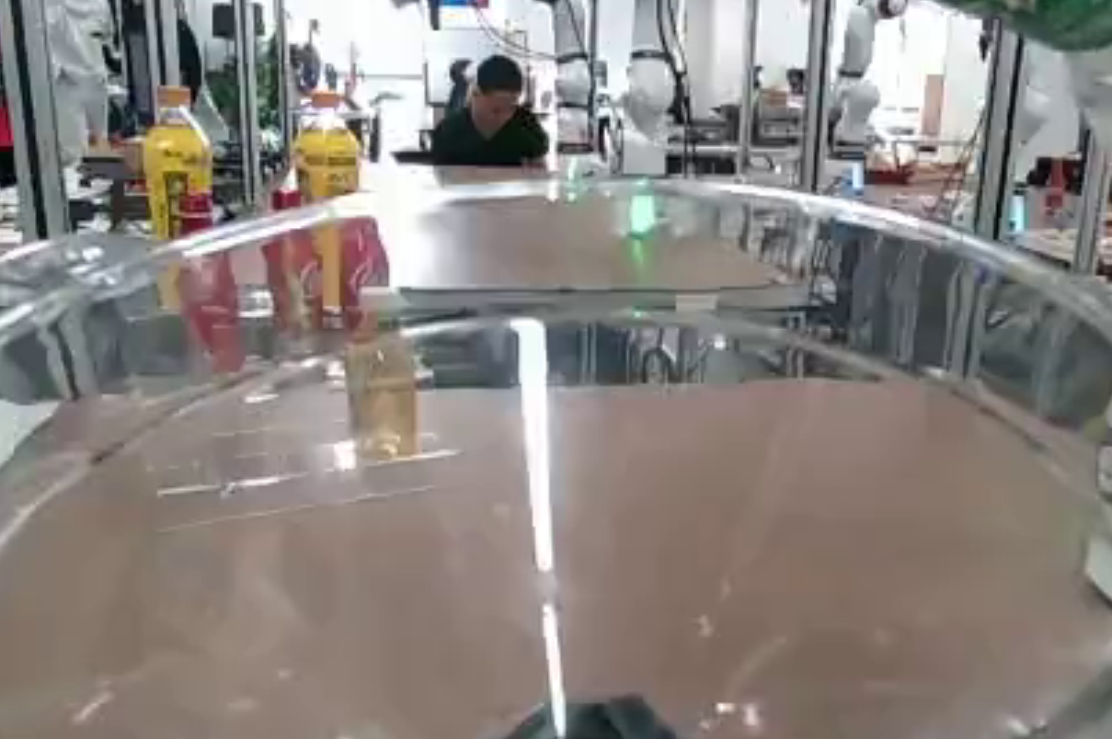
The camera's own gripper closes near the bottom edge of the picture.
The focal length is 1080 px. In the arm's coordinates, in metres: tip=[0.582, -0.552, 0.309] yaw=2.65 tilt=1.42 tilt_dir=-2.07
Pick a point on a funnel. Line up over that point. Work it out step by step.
Funnel: pixel (520, 541)
Going straight down, the gripper lands at: (602, 734)
Offset right in the picture ≈ -0.013 m
Offset up in the picture ≈ 0.011 m
Picture right, in the arm's axes = (cos(yaw), sin(yaw)) = (cos(2.65), sin(2.65)) = (-0.882, 0.472)
Picture up, in the arm's axes = (-sin(yaw), cos(yaw)) = (-0.472, -0.882)
Move = offset right · picture right + offset up · picture up = -0.013 · (-0.882, 0.472) + 0.011 · (-0.472, -0.882) = (0.006, -0.016) m
Target = tip + move = (0.582, -0.552) + (0.006, -0.016) = (0.588, -0.568) m
Distance to move = √(0.006² + (-0.016)²) = 0.017 m
Lined up before the move (within 0.02 m)? 0.017 < 0.02, so yes
